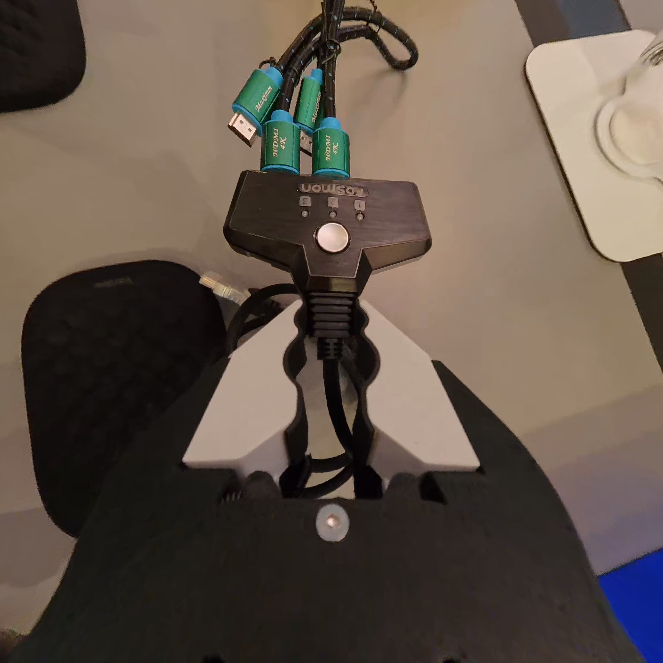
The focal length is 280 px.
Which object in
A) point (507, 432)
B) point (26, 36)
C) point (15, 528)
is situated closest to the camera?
point (507, 432)

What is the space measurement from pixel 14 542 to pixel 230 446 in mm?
247

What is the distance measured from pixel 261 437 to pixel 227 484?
0.012 metres

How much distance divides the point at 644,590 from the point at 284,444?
1.017 ft

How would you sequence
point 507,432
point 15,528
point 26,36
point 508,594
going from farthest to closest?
1. point 26,36
2. point 15,528
3. point 507,432
4. point 508,594

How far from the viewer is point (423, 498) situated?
0.064 metres

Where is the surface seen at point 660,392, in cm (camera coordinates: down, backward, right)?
(5.4, -24.5, 29.0)

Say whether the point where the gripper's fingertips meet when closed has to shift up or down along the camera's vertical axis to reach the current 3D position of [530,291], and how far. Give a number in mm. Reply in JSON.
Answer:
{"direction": "up", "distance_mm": 20}

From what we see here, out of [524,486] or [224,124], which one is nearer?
[524,486]

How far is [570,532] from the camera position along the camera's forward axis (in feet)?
0.171

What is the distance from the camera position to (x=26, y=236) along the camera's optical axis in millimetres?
208

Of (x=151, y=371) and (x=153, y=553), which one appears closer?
(x=153, y=553)

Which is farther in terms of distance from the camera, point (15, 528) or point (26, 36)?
point (26, 36)

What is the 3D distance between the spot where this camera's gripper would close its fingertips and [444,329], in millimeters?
125

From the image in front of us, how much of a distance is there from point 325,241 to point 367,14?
0.189 metres

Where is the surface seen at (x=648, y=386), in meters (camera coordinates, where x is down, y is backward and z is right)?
(0.048, -0.245, 0.279)

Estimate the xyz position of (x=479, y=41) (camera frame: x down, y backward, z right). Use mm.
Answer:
(-282, -271, 144)

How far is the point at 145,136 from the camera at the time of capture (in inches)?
8.91

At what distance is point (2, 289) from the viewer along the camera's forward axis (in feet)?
0.661

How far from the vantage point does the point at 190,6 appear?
0.243 m

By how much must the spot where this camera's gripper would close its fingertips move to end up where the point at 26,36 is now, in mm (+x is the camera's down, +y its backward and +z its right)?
(-205, -55, -228)

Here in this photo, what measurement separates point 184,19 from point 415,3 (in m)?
0.215

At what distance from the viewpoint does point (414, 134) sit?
0.827 ft

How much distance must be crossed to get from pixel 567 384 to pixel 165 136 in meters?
0.395

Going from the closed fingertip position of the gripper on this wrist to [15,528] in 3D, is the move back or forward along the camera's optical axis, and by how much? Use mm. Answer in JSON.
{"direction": "forward", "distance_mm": 33}

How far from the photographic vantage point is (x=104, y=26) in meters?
0.233

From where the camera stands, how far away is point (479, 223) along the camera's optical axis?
24.8 centimetres
